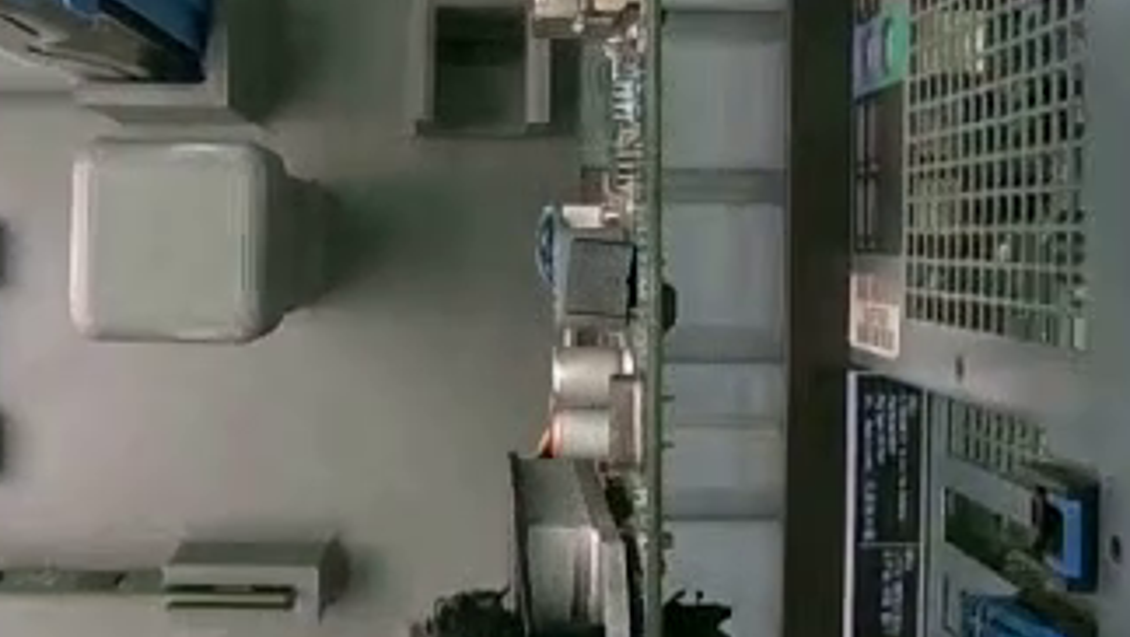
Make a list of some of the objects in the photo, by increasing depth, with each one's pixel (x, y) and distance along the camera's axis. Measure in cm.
- gray plastic block: [211, 239], 19.5 cm
- gray plastic block: [201, 575], 31.3 cm

